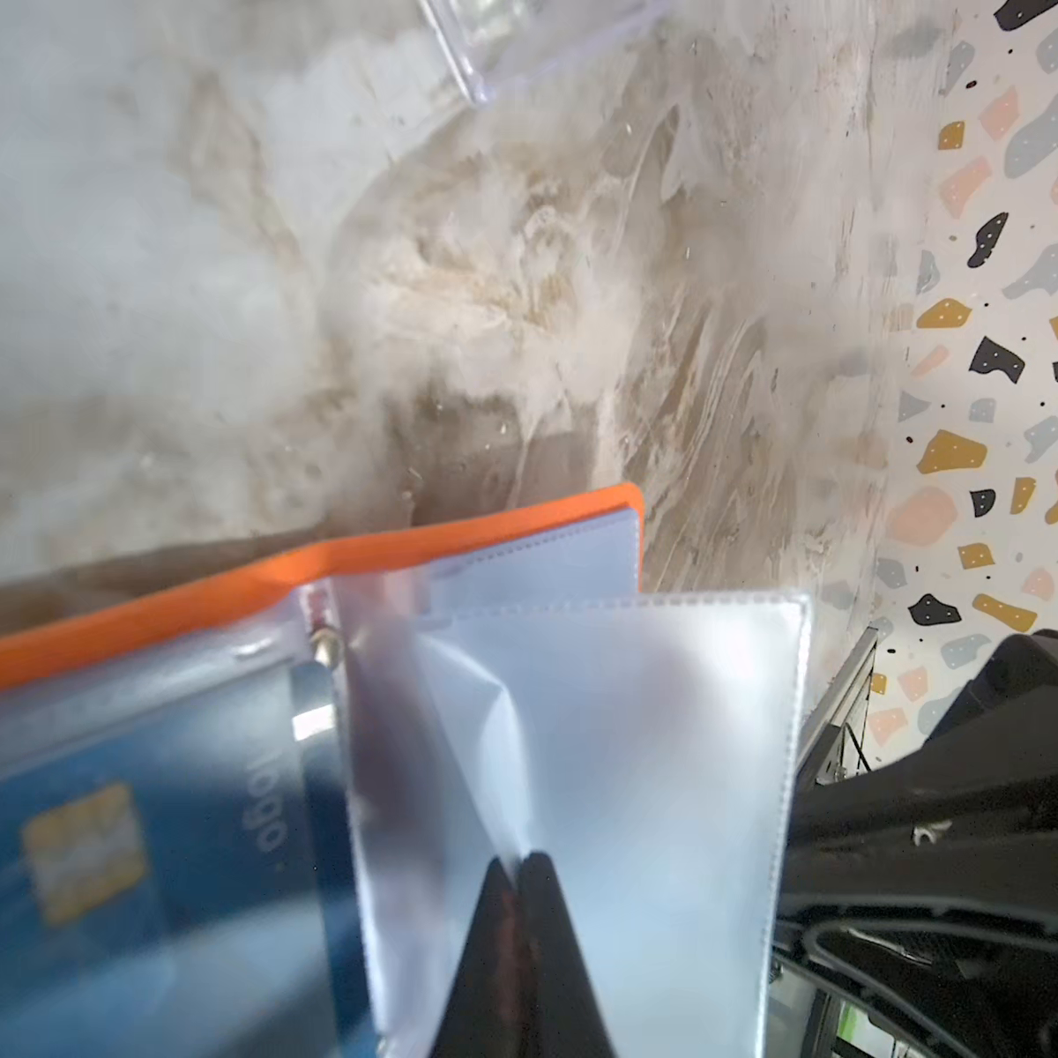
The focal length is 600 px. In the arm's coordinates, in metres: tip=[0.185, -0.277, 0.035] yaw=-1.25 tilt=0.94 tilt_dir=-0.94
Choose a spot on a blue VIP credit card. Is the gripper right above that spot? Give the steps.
Blue VIP credit card: pixel (108, 897)
Going straight down, the gripper lands at: (400, 831)
Gap right in the image ≈ -0.048 m
Gap up in the image ≈ 0.027 m, ignoring height (the point only appears below the landing spot because of the viewpoint)
Image right, in the arm's axes = (cos(yaw), sin(yaw)) = (cos(-1.25), sin(-1.25)) = (0.315, -0.949)
Image up, in the arm's axes = (-sin(yaw), cos(yaw)) = (0.949, 0.315)
Move = gap right × image right + gap up × image up = -0.048 × (0.315, -0.949) + 0.027 × (0.949, 0.315) = (0.011, 0.054) m
Target = tip + move = (0.185, -0.277) + (0.011, 0.054) = (0.196, -0.223) m
Distance to move = √(0.011² + 0.054²) = 0.055 m
Lined up (within 0.02 m)? 0.055 ≥ 0.02, so no
